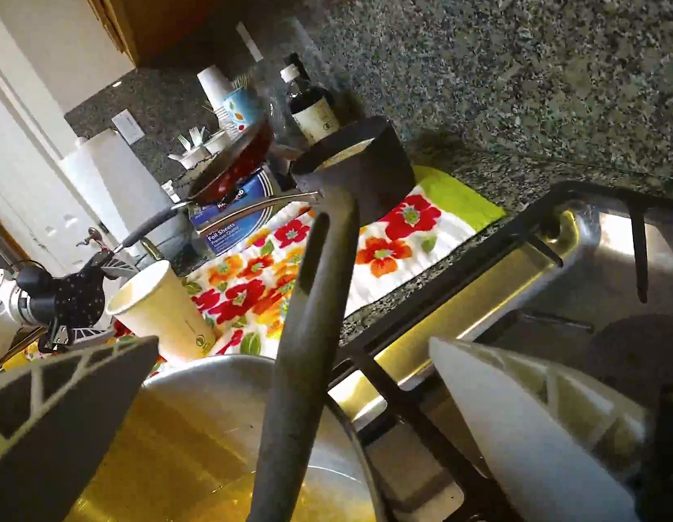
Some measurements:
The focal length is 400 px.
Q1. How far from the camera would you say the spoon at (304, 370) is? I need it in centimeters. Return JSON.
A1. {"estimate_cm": 11}

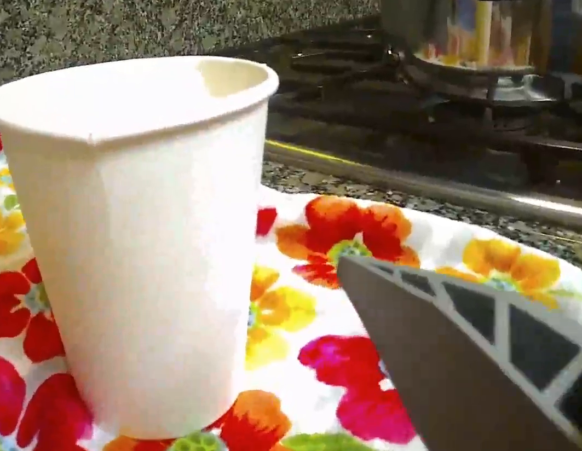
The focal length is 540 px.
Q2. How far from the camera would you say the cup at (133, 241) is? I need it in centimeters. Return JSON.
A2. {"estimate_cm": 13}

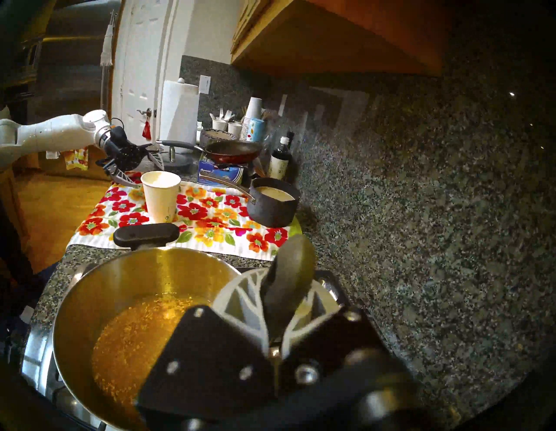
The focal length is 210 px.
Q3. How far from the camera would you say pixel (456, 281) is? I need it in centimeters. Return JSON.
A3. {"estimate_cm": 27}

